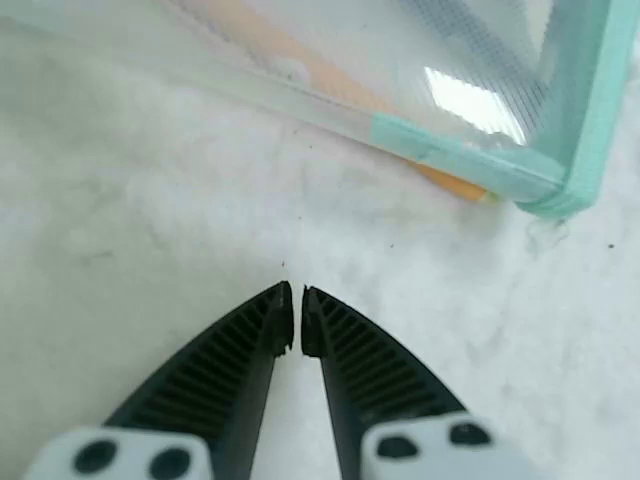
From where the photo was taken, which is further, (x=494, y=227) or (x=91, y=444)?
(x=494, y=227)

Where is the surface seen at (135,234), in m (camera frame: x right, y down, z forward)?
(-0.063, -0.002, 0.146)

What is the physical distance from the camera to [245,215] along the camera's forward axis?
151 mm

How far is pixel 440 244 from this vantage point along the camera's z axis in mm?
159

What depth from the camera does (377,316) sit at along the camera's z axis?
0.154 metres

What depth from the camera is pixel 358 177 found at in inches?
6.14

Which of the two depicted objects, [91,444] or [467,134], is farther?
[467,134]

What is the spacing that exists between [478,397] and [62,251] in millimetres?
149

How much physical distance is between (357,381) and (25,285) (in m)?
0.112

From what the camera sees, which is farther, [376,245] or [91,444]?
[376,245]

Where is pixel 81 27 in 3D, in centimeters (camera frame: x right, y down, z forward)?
(-8.3, -7.1, 15.0)

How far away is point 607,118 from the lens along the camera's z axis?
0.153 metres

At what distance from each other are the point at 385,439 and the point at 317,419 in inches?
3.03

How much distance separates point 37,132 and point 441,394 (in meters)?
0.144

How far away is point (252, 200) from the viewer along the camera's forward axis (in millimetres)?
151

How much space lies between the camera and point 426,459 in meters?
0.071

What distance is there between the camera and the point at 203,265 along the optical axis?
0.484 ft

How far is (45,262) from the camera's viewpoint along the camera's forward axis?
0.142 m

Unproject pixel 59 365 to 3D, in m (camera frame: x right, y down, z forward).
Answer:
(-0.083, 0.039, 0.139)

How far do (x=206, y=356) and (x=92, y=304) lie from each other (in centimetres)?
6.4

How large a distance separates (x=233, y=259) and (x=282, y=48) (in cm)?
7.3
